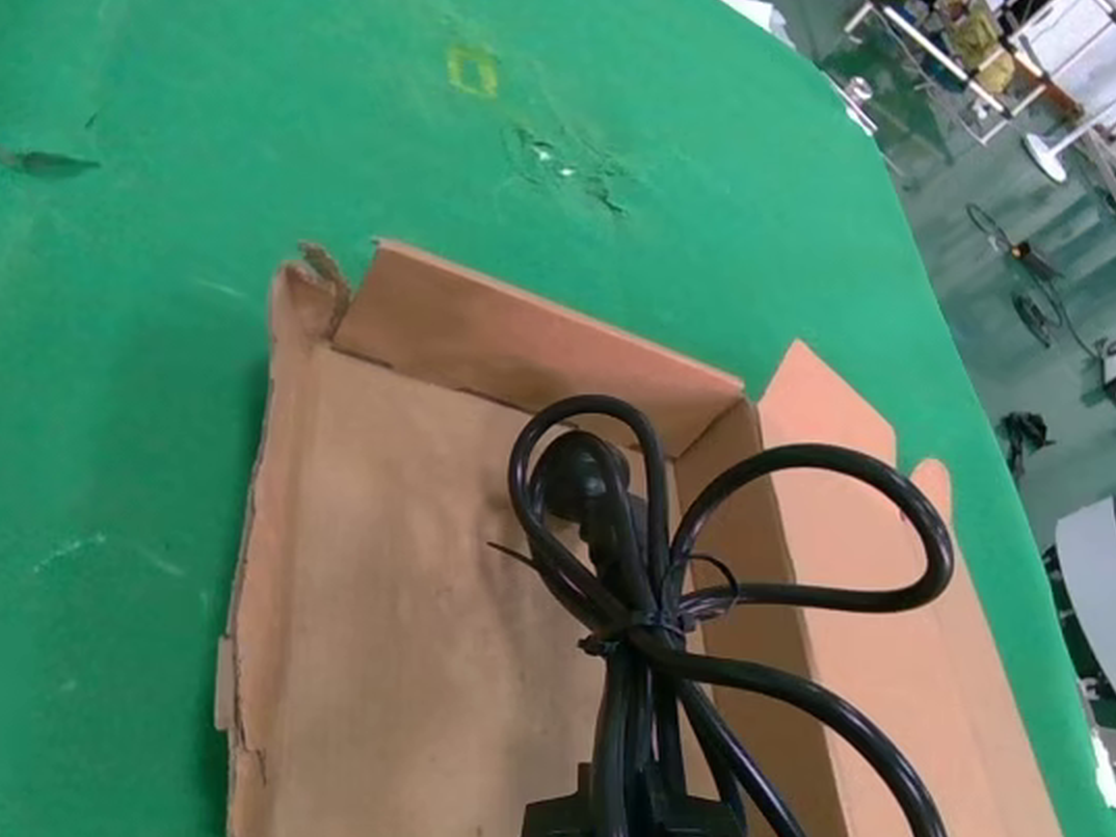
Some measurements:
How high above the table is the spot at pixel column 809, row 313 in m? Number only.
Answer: 0.000
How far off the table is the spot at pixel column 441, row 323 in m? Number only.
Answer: 0.032
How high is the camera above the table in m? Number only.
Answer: 0.249
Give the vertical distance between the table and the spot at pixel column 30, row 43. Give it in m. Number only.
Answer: 0.022
